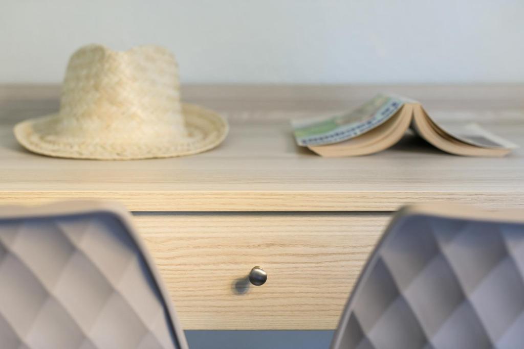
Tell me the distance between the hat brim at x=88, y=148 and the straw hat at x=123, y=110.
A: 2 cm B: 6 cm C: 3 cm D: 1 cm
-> B
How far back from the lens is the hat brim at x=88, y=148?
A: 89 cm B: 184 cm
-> A
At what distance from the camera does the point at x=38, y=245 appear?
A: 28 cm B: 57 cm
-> B
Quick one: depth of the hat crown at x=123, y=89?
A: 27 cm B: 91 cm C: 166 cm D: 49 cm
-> B
